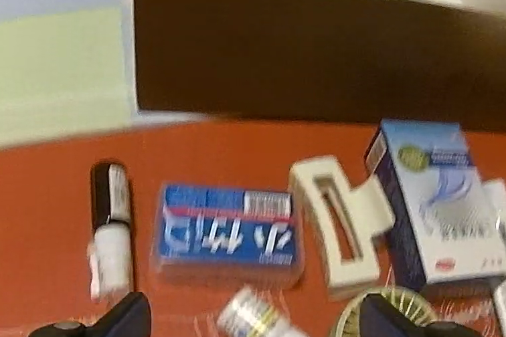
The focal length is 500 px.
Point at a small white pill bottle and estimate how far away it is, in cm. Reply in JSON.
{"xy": [264, 326], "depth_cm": 25.1}
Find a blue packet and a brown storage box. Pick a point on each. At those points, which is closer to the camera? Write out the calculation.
Blue packet: pixel (229, 236), depth ≈ 27.3 cm
Brown storage box: pixel (338, 72), depth ≈ 32.9 cm
Comparison: 27.3 < 32.9
Closer to the camera: blue packet
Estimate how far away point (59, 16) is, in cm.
39.5
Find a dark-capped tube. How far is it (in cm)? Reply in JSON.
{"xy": [110, 226], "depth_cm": 27.7}
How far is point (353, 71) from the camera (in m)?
0.328
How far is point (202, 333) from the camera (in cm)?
27.0
